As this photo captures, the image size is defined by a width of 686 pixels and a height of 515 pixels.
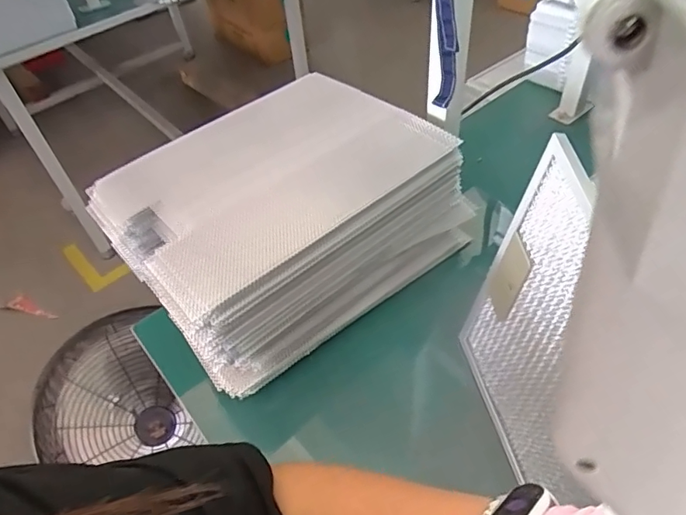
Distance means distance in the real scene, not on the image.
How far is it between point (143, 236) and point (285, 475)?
32.0cm

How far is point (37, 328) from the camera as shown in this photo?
160.4 cm

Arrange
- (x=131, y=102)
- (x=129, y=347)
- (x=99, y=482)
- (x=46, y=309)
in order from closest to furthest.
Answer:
(x=99, y=482)
(x=129, y=347)
(x=46, y=309)
(x=131, y=102)

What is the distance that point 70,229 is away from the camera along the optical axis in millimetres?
1799

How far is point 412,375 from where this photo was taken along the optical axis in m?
1.017

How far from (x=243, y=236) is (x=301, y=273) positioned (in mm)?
144

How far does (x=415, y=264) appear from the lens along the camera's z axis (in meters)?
0.633

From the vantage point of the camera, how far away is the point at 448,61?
0.553 meters

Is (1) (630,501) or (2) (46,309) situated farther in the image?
(2) (46,309)

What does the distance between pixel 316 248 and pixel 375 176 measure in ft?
0.528

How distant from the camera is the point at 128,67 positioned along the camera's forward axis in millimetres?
2484

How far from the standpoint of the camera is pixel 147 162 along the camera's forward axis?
0.639 m

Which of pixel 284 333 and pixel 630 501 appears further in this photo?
pixel 284 333

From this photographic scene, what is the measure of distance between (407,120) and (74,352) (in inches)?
34.48

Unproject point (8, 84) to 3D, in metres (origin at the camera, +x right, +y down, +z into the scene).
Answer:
(-0.871, -0.449, 1.331)

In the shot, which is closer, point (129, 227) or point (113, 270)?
point (129, 227)

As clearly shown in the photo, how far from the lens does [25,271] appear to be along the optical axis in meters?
1.684

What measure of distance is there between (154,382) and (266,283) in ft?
2.217

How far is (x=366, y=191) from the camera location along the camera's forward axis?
628mm

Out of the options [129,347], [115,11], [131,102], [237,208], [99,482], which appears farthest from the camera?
[131,102]

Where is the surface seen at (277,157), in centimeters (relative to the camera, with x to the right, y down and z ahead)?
(-7.7, -11.7, 59.9)

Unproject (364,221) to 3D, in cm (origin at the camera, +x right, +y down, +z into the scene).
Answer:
(2.2, -3.7, 52.8)

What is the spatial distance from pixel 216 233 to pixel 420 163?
0.833 ft
